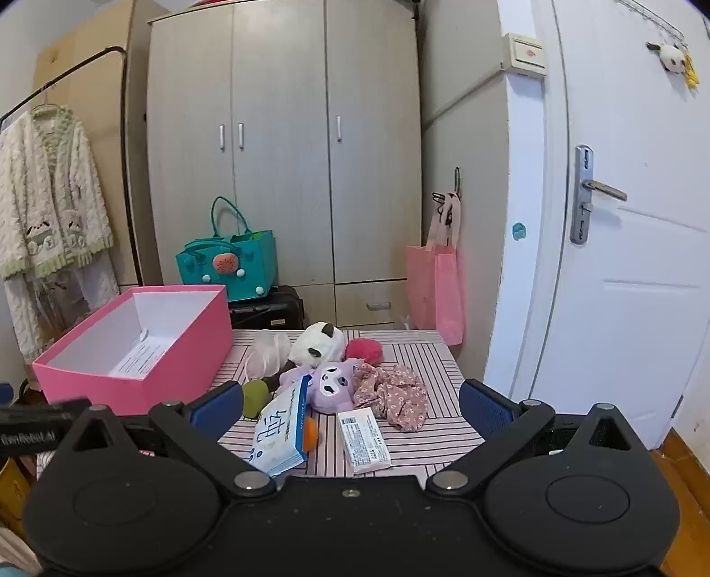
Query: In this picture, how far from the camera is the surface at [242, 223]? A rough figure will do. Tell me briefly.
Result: Approximately 47 inches.
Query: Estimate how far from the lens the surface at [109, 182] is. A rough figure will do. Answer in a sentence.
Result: I'd say 44 inches.
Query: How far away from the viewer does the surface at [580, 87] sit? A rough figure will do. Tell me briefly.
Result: Close to 20 inches.
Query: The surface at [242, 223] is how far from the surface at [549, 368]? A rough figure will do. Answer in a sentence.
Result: I'd say 44 inches.
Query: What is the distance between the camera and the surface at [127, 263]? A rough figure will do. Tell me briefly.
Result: 50 inches.
